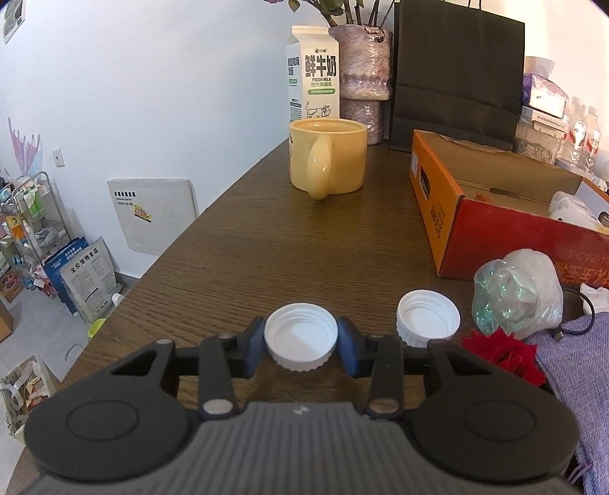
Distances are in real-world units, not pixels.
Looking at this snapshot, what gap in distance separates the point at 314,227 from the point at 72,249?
55.94 inches

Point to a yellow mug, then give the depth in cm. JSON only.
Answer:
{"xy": [328, 160], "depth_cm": 26.8}

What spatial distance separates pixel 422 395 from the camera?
5.15 inches

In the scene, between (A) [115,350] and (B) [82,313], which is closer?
(A) [115,350]

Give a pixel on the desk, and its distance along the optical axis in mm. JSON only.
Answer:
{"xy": [267, 236], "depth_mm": 263}

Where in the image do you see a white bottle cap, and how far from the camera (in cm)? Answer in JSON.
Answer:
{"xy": [301, 337], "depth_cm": 14.4}

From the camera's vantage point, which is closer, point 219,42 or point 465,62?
point 465,62

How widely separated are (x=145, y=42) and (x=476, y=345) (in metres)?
0.976

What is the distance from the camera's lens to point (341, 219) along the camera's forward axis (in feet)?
0.939

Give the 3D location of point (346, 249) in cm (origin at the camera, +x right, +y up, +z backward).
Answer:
(3.8, 0.4, -24.5)

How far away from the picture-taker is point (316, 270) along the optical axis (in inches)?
8.79

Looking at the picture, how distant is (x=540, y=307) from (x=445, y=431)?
0.436 feet

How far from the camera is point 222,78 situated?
606 mm

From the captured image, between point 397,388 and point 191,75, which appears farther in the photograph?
point 191,75

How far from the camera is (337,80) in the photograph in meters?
0.430

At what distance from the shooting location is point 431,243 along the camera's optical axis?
0.244m

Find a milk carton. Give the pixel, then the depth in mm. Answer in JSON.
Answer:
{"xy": [313, 74], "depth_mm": 410}

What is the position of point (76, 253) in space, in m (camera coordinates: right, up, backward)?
(-1.142, 0.004, -1.101)

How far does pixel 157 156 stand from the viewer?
0.791m

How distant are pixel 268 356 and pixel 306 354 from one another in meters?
0.031

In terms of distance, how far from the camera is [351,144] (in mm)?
300
